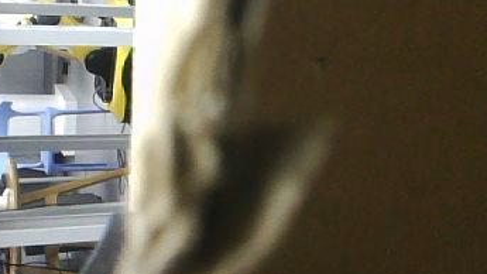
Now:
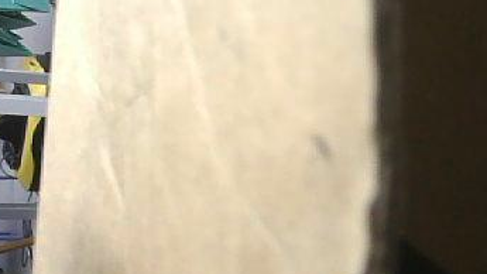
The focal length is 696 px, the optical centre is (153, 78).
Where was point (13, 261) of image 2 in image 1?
[111, 189]
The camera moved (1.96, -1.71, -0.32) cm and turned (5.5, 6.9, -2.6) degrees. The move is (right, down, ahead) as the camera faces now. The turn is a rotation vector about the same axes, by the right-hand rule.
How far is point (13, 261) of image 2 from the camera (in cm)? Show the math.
Same point in image 1: (111, 189)
Lens distortion: small
Corrected for the turn = (111, 189) rotated by (-5.5, -6.9, 2.6) degrees = (17, 257)
Disparity in x = 17 − 13 = 4 px, too small to triangulate
Estimated depth ≈ 438.4 cm
